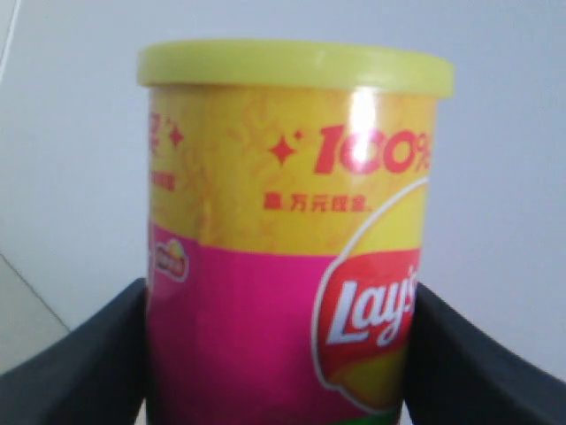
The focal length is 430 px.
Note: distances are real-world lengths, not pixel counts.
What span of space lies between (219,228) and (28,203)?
1.749 feet

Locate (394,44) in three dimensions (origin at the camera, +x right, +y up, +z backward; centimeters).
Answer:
(8.2, 10.8, -31.7)

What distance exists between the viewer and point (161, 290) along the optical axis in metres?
0.085

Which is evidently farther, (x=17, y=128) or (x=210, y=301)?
(x=17, y=128)

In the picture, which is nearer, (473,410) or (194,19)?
(473,410)

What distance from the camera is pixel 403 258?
0.269 feet

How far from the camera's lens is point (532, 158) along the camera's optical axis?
0.893 ft

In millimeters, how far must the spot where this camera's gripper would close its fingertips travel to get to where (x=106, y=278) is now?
392

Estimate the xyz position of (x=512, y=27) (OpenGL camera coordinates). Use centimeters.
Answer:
(14.7, 10.7, -28.1)

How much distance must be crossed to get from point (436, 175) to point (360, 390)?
25.1 centimetres

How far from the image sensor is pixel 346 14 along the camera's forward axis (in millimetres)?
337

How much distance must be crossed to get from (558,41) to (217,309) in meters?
0.289

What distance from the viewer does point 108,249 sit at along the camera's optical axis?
0.459 meters

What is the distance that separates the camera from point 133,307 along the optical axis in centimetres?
9.4

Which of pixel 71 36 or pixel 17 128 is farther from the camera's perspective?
pixel 17 128

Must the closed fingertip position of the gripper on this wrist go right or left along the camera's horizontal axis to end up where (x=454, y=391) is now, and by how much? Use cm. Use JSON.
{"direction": "right", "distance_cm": 3.2}

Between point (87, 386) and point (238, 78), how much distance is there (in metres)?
0.056

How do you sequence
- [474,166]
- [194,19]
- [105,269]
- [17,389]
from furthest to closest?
[105,269] → [194,19] → [474,166] → [17,389]

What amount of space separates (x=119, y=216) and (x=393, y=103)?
422 mm

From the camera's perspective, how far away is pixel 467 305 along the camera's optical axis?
0.945ft

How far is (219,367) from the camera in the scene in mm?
75

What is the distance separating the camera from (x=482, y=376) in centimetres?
7.3

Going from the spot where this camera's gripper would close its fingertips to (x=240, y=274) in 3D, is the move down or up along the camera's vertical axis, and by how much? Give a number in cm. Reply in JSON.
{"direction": "up", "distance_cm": 1.9}

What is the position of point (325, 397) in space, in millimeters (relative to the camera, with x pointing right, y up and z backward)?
(6, -30, -65)

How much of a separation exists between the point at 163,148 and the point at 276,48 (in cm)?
2.8

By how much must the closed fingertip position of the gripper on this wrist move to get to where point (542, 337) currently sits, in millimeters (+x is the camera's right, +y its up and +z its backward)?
(161, -56, -151)

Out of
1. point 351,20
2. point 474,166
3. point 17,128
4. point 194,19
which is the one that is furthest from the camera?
point 17,128
